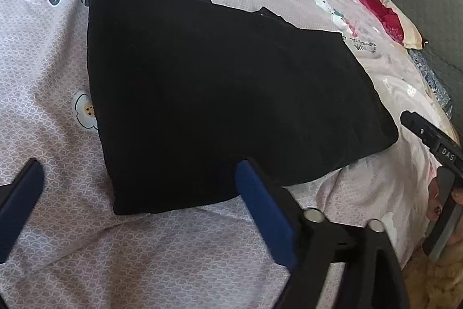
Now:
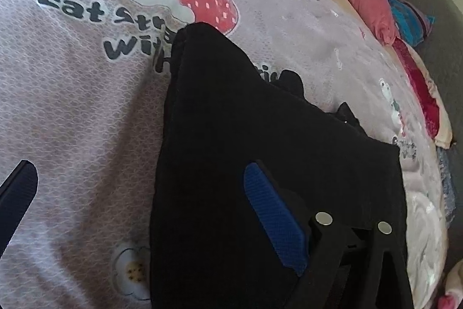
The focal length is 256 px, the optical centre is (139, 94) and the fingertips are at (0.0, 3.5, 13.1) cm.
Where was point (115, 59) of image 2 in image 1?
[57, 4]
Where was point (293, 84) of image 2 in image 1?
out of view
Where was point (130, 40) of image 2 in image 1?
out of view
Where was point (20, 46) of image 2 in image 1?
out of view
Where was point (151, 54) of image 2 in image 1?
out of view
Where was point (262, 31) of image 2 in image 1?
out of view
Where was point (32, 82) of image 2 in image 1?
[8, 25]
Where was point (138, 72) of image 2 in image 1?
[71, 3]
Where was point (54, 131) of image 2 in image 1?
[25, 44]
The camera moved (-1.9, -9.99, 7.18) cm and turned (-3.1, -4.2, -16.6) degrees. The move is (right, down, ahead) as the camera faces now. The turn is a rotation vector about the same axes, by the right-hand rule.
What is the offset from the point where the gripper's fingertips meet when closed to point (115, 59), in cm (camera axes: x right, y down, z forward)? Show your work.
Same point in image 1: (57, 4)
Lens distortion: too large to triangulate
Estimated depth ≈ 17.0 cm
Right of the camera = (x − centre x) × depth ÷ focal length = (115 − 139) × 17.0 ÷ 256 = -1.6 cm
Down from the camera = (y − centre y) × depth ÷ focal length = (59 − 94) × 17.0 ÷ 256 = -2.3 cm
Offset = (right, down, depth) − fingertips = (-1.6, -2.3, 17.0) − (0.0, 3.5, 13.1) = (-1.6, -5.8, 3.9) cm
Is that point where the fingertips would close? no
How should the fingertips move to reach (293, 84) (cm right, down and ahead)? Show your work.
Same point in image 1: out of view, so can't triangulate
Estimated depth ≈ 21.0 cm
Right of the camera ≈ 14.5 cm
Down from the camera ≈ -0.9 cm
Offset = (right, down, depth) − fingertips = (14.5, -0.9, 21.0) − (0.0, 3.5, 13.1) = (14.5, -4.4, 7.9) cm
Is that point where the fingertips would close? no
